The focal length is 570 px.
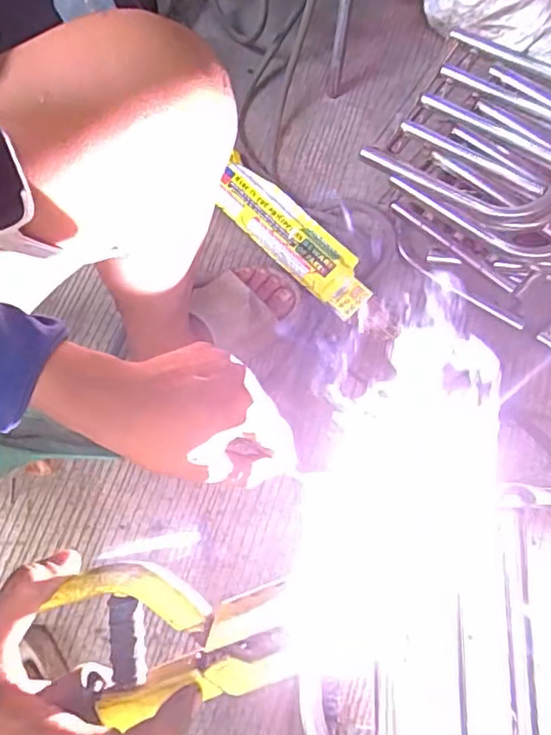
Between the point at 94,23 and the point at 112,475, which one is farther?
the point at 112,475

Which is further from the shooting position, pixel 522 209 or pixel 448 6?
pixel 448 6

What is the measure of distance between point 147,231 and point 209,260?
0.43 metres

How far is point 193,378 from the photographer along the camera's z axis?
36.3cm

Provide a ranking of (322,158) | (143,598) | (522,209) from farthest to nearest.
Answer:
(322,158), (522,209), (143,598)

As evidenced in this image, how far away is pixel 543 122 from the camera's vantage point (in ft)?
2.44

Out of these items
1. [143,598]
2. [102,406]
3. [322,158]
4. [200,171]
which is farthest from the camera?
[322,158]

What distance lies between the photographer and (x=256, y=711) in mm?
719

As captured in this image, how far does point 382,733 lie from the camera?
17.85 inches

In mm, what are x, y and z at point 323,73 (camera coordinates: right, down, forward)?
(81, -495, 942)

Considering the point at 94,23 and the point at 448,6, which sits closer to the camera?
the point at 94,23

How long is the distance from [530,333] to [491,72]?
1.212ft

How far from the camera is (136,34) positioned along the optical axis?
1.161 ft

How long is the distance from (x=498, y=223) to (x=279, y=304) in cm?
31.3

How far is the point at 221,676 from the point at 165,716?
0.03 meters

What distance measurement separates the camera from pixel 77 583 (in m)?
0.32

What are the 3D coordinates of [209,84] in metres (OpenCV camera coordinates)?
(-0.044, -0.188, 0.372)

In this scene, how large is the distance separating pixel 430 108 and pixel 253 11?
493 millimetres

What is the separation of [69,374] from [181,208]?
0.17 meters

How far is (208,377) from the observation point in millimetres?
365

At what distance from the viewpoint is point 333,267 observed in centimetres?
80.9

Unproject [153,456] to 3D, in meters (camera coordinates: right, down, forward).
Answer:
(-0.076, 0.055, 0.360)

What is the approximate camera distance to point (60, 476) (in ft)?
2.69
